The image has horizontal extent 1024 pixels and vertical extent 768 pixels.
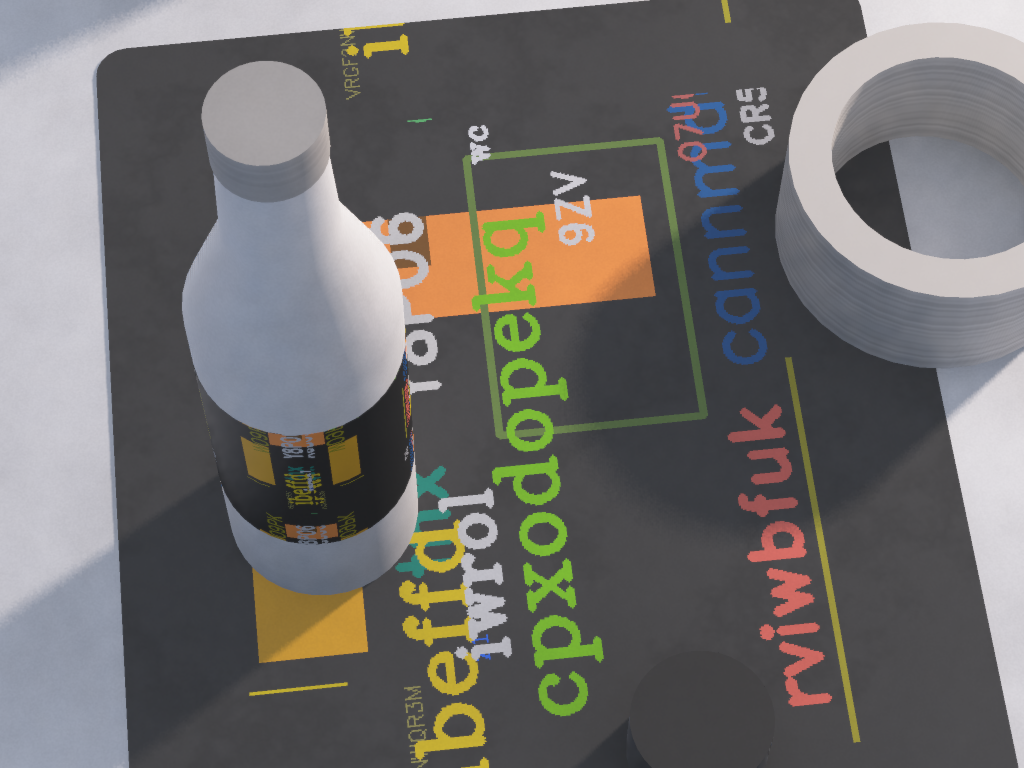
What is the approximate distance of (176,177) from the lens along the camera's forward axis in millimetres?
899

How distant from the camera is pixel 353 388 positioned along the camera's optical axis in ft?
2.340

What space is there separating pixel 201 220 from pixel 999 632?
0.972ft

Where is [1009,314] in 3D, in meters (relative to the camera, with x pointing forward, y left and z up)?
(0.839, -0.158, 0.022)

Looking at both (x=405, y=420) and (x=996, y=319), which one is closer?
(x=405, y=420)

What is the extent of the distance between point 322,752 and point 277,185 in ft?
0.759

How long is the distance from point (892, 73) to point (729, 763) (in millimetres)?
239

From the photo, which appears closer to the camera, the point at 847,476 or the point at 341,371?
the point at 341,371

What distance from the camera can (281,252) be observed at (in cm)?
66.6

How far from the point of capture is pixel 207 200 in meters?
0.894

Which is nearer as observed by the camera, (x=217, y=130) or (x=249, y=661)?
(x=217, y=130)

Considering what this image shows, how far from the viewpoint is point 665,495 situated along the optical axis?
845mm

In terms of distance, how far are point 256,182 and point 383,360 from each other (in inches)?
3.69

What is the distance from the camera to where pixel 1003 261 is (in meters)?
0.829

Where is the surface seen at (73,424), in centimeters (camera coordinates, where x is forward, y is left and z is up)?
(85.7, 14.2, -1.3)

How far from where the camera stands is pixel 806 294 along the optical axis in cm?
86.9

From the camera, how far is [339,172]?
899 millimetres
